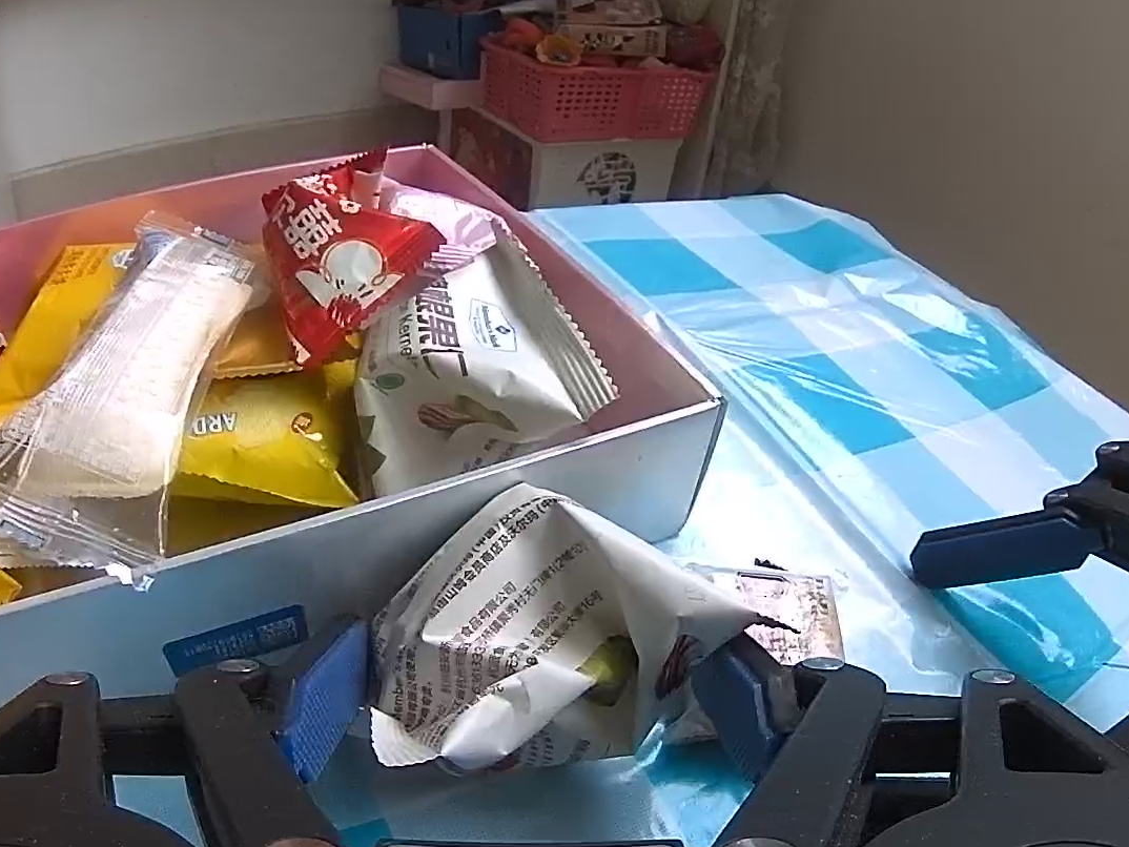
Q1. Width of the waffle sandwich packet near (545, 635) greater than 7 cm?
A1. No.

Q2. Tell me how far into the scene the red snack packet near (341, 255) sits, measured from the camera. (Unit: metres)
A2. 0.201 m.

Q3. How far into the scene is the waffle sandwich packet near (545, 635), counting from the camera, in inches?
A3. 5.0 in.

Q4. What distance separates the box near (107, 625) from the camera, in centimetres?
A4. 13.5 cm.

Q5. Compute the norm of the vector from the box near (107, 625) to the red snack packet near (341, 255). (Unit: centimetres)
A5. 11.3 cm.

